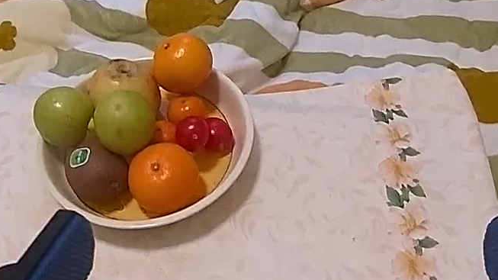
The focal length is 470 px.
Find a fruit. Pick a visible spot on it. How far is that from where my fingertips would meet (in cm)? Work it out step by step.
Where the fingertips would meet: pixel (289, 214), depth ≈ 12.9 cm
Fruit: pixel (123, 124), depth ≈ 36.0 cm
Ahead = object depth - fingertip depth = 36.0 - 12.9 = 23.1 cm
Right of the fingertips ≈ -13.1 cm
Down from the fingertips ≈ -0.4 cm
Distance = sqrt(ahead^2 + right^2 + down^2) = sqrt(23.1^2 + (-13.1)^2 + (-0.4)^2) = 26.6 cm
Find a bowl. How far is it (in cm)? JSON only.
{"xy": [235, 166], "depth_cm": 38.7}
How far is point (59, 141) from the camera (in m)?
0.378
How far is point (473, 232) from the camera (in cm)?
37.4
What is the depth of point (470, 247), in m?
0.364
